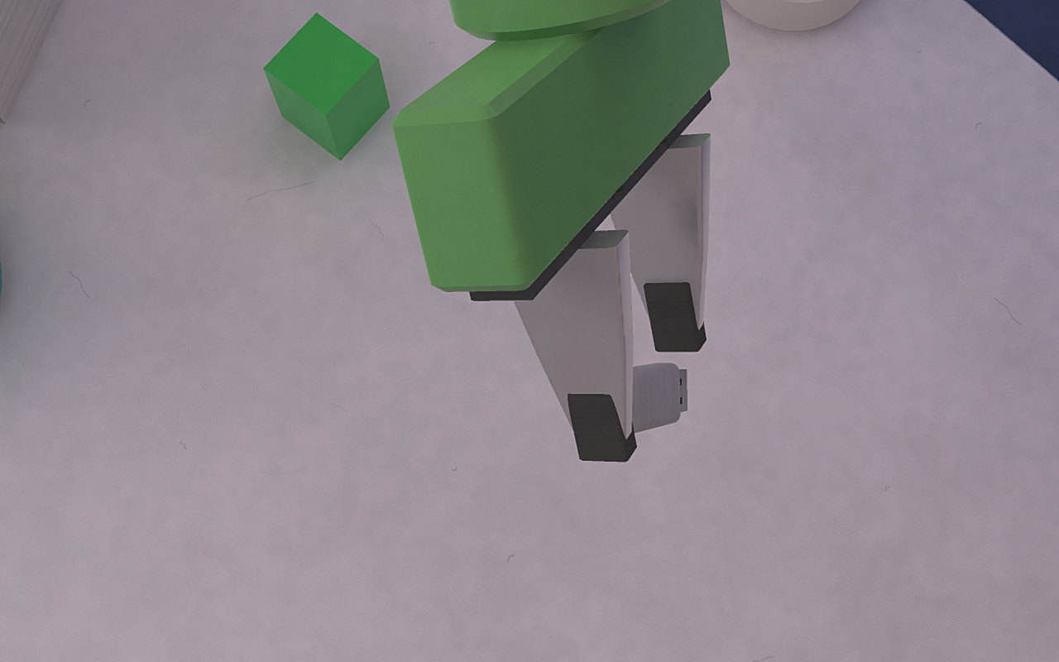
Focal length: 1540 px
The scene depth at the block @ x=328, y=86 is 70.4 centimeters.
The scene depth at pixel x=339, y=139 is 73.0 centimeters.
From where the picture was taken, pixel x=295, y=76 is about 70.6 centimeters away.
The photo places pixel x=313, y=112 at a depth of 70.9 centimeters.
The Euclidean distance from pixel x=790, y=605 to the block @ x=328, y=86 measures 31.3 centimeters.
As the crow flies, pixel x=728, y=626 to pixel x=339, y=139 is 28.9 centimeters.
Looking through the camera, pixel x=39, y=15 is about 75.7 centimeters away.
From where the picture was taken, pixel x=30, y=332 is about 72.3 centimeters away.
